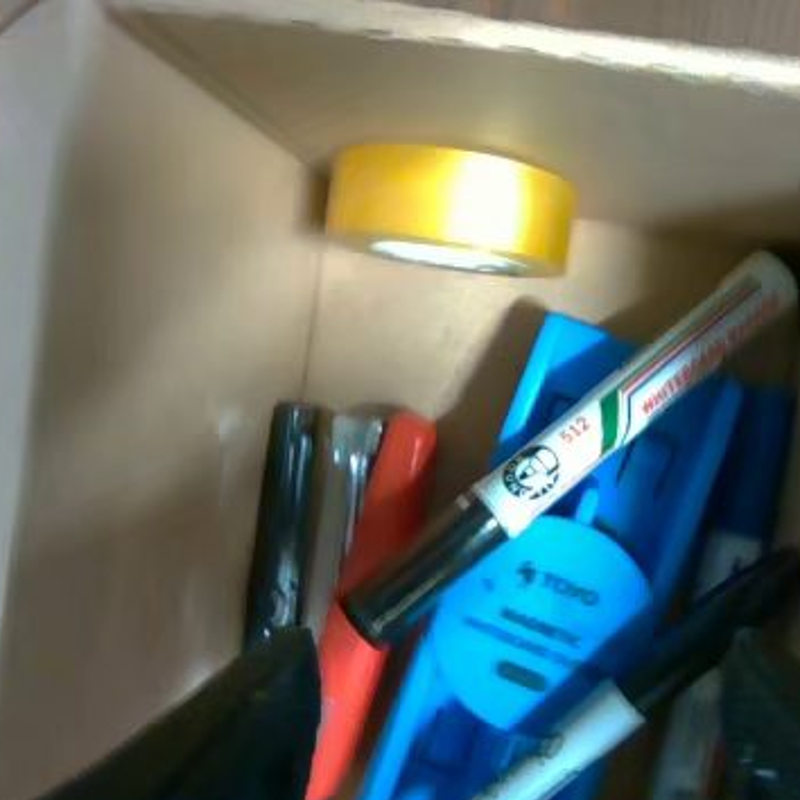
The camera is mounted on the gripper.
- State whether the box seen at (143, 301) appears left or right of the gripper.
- Easy: left.
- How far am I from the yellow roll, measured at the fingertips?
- Close to 3.7 inches.
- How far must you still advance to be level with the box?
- Roughly 2.1 inches.
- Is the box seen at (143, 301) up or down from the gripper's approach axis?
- It's up.
